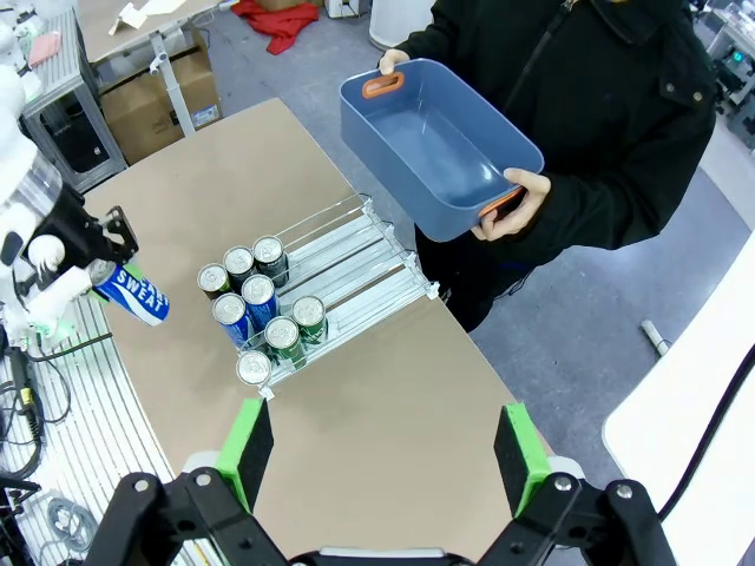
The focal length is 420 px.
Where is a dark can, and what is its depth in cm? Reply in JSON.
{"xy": [271, 258], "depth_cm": 68.8}
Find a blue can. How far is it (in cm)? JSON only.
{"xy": [126, 288], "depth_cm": 46.9}
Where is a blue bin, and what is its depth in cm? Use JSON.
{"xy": [428, 136], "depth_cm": 65.9}
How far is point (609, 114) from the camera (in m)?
0.529
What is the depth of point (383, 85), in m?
0.614
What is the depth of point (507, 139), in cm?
58.0
